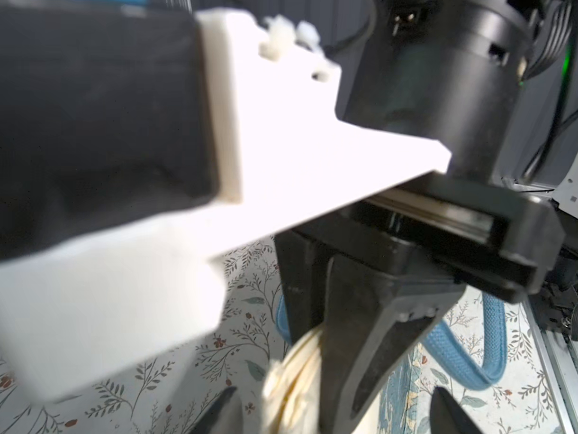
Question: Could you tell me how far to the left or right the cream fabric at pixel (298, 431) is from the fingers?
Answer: Left by 1.1 cm

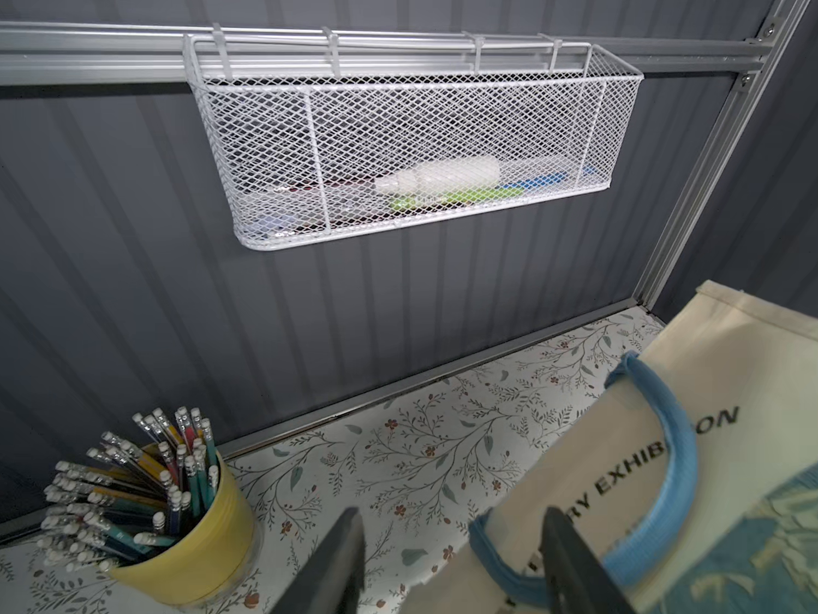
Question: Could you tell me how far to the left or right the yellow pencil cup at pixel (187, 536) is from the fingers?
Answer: Left by 22.6 cm

